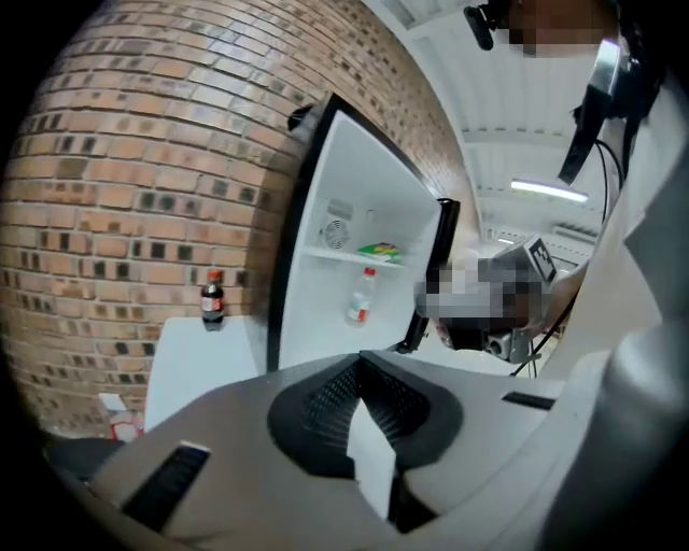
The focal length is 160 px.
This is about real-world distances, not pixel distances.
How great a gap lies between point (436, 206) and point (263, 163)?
498 millimetres

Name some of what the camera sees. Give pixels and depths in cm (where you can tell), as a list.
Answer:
- white tabletop (199, 370)
- brick wall (129, 161)
- dark bottle (213, 299): 30.7 cm

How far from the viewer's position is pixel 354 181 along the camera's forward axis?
0.355 metres

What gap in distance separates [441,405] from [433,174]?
1428 mm

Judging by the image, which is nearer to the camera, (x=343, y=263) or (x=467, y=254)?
(x=343, y=263)

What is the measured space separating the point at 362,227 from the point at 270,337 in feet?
1.356

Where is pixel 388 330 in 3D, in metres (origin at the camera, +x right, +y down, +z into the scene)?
(0.106, 0.196, 0.495)

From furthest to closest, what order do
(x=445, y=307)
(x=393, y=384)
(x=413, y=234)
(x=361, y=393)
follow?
(x=413, y=234) → (x=445, y=307) → (x=361, y=393) → (x=393, y=384)

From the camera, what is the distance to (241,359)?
0.275 m

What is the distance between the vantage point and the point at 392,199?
0.432 metres

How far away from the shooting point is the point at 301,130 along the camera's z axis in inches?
7.53

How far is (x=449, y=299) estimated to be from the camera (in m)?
0.147

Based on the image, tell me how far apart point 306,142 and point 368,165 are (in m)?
0.147

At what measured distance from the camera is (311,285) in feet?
1.455

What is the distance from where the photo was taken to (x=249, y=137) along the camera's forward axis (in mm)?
318

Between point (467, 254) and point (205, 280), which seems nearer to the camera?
point (205, 280)

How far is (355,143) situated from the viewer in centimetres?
21.6

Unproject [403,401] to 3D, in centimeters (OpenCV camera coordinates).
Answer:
(2.3, 6.3, 6.3)
